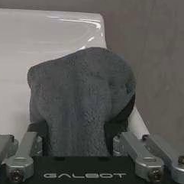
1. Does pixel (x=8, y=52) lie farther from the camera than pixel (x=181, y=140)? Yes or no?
No.
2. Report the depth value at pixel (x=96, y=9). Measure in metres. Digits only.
0.424
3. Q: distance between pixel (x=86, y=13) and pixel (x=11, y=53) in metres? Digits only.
0.119
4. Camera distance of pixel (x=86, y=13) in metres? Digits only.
0.411
